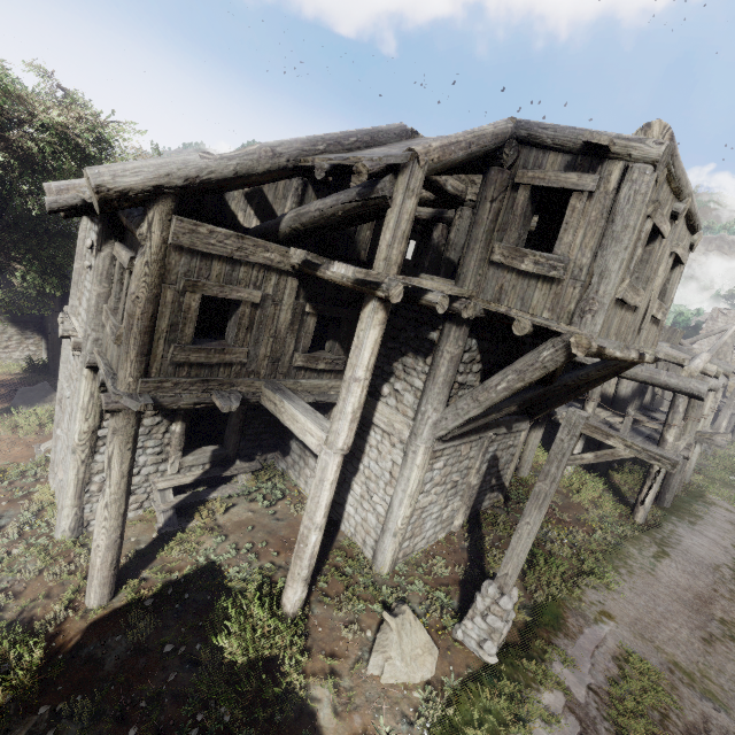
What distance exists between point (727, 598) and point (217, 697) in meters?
11.8

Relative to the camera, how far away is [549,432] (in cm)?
1656

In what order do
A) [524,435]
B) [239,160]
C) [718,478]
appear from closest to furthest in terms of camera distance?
[239,160] < [524,435] < [718,478]

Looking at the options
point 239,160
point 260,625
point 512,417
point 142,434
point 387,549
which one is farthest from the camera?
point 512,417

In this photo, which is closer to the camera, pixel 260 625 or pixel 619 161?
pixel 619 161

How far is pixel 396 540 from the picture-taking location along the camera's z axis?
7930 millimetres

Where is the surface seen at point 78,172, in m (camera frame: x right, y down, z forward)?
(-8.85, -5.97, 11.27)

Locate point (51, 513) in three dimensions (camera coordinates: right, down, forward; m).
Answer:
(-7.56, 3.50, 8.78)

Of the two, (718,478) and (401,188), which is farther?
(718,478)

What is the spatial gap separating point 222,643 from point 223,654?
0.46m

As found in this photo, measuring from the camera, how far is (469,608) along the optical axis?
767 centimetres

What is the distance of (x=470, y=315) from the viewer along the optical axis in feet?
22.0

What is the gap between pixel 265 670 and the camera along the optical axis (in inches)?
235

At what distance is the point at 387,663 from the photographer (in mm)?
6027

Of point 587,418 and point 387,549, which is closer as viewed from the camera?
point 587,418

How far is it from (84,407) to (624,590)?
1275 centimetres

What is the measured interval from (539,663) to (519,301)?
632 centimetres

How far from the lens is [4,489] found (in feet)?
31.7

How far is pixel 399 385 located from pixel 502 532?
5.53 m

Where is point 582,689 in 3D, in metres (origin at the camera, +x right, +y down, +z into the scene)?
(3.67, 5.49, 6.26)

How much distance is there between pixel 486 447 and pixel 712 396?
11.9 meters

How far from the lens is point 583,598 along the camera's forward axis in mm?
8281

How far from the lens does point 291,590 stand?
6.53m
